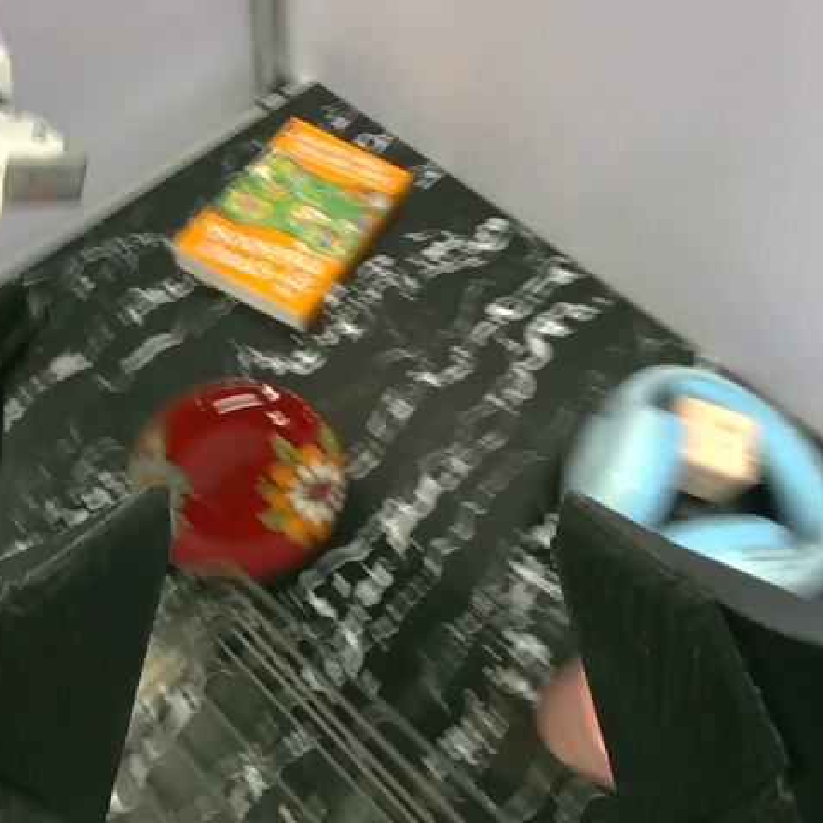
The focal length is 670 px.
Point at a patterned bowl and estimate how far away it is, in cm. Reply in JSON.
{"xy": [246, 458], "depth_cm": 51.4}
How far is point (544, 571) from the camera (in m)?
0.50
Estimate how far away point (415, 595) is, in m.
0.48
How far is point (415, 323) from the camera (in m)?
0.59
